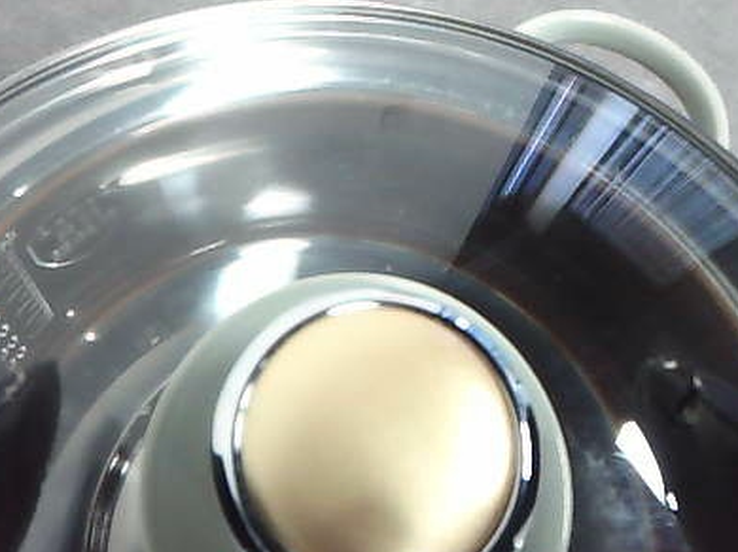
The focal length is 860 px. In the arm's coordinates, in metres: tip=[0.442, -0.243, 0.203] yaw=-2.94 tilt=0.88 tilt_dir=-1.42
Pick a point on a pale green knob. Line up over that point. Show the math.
Pale green knob: at (366, 462)
Where the gripper would land: (351, 384)
Error right in the picture ≈ 0.001 m
Error up in the picture ≈ -0.014 m
Picture right, in the arm's axes = (cos(yaw), sin(yaw)) = (cos(-2.94), sin(-2.94)) = (-0.980, -0.200)
Picture up, in the arm's axes = (-sin(yaw), cos(yaw)) = (0.200, -0.980)
Move = error right × picture right + error up × picture up = 0.001 × (-0.980, -0.200) + (-0.014) × (0.200, -0.980) = (-0.004, 0.014) m
New position = tip + move = (0.442, -0.243) + (-0.004, 0.014) = (0.438, -0.229) m
Length of the move = √((-0.004)² + 0.014²) = 0.015 m
Lined up before the move (within 0.02 m)? 0.015 < 0.02, so yes
